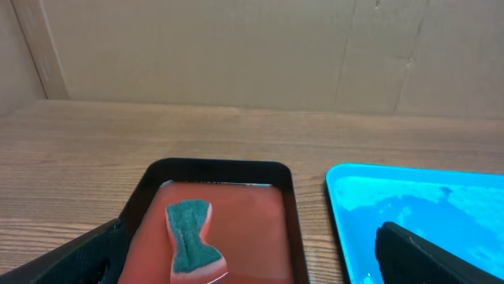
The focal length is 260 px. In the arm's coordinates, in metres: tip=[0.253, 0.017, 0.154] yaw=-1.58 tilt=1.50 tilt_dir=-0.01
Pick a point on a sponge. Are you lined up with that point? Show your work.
Sponge: pixel (198, 261)
Where the gripper would land if it went straight down: below the image
Error right in the image ≈ -0.043 m
Error up in the image ≈ 0.081 m
Image right, in the arm's axes = (cos(yaw), sin(yaw)) = (cos(-1.58), sin(-1.58)) = (-0.009, -1.000)
Image up, in the arm's axes = (-sin(yaw), cos(yaw)) = (1.000, -0.009)
Move = error right · image right + error up · image up = -0.043 · (-0.009, -1.000) + 0.081 · (1.000, -0.009) = (0.081, 0.042) m
Target = tip + move = (0.253, 0.017) + (0.081, 0.042) = (0.334, 0.059) m
Distance to move = √(0.081² + 0.042²) = 0.091 m
Lined up (within 0.02 m)? 0.091 ≥ 0.02, so no
